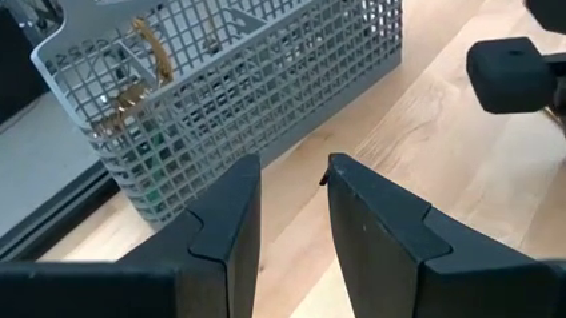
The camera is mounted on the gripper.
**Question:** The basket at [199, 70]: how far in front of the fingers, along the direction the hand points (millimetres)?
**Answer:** Projected onto the approach axis, the distance from the fingertips to the basket at [199, 70] comes to 201 millimetres.

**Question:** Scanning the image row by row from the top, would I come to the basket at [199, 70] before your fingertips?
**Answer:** Yes.

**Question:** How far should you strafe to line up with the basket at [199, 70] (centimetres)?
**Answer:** Lining my fingers up with the basket at [199, 70] takes a sideways move of 4.8 centimetres left.

